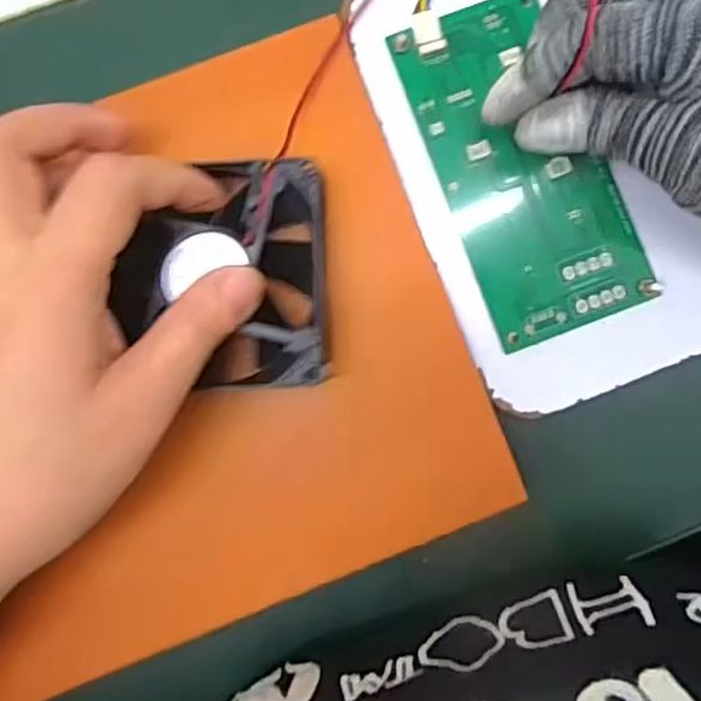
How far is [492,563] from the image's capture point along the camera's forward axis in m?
0.297

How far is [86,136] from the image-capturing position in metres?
0.240

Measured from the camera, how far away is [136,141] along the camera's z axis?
0.251 m

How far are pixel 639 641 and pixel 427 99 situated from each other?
0.195 meters

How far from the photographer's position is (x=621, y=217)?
266mm

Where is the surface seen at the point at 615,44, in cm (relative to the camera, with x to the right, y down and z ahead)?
(8.1, -9.4, 19.5)

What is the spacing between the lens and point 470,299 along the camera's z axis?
275mm

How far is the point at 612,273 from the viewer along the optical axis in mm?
268

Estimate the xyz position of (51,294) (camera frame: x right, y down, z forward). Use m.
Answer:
(-0.084, -0.019, 0.208)

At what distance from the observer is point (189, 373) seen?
0.233m

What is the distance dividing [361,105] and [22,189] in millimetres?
126

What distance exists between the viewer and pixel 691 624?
0.230m

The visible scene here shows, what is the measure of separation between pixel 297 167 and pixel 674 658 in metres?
0.189

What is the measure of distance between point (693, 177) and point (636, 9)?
55mm

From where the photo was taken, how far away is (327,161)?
10.68 inches

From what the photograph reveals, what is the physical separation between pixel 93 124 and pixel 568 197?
178 millimetres

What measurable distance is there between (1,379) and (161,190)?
2.79 inches

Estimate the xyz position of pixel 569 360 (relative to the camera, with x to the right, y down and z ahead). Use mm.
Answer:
(85, 0, 275)
